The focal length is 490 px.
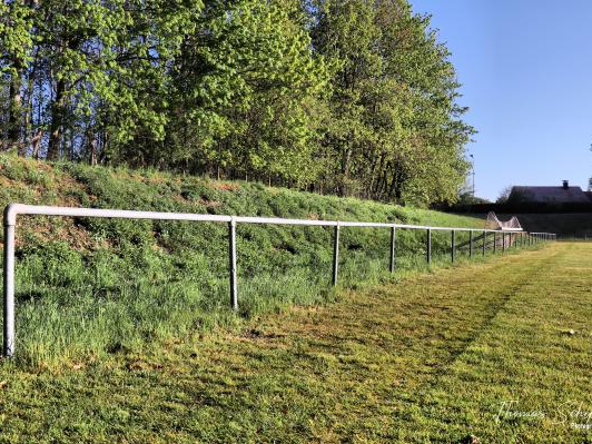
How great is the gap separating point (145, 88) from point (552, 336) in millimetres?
13213

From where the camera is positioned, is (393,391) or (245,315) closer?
(393,391)

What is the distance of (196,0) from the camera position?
48.3 ft

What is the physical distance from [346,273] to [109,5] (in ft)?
36.4

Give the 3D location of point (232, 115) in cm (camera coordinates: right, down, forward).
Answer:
(-261, -435, 1975)

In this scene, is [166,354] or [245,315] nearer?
[166,354]

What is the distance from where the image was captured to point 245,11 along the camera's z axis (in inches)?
647

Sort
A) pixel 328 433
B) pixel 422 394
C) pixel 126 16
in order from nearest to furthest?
pixel 328 433
pixel 422 394
pixel 126 16

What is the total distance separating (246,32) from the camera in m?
15.9

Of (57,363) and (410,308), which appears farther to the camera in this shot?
(410,308)

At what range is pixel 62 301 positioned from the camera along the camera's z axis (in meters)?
5.63

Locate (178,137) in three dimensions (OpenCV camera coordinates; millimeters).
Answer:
(-4145, -2986, 17088)

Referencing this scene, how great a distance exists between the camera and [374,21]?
30.2 m

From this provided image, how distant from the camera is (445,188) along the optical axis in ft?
126

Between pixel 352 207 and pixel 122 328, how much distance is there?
1702cm

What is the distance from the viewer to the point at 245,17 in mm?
16259

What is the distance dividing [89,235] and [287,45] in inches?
465

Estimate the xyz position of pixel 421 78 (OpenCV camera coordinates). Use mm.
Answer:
(8310, -9537, 32564)

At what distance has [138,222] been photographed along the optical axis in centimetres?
1005

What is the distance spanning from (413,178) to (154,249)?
29.4 m

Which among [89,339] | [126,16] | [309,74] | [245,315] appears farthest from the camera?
[309,74]

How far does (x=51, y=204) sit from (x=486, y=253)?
16919 mm

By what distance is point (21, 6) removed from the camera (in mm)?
12172
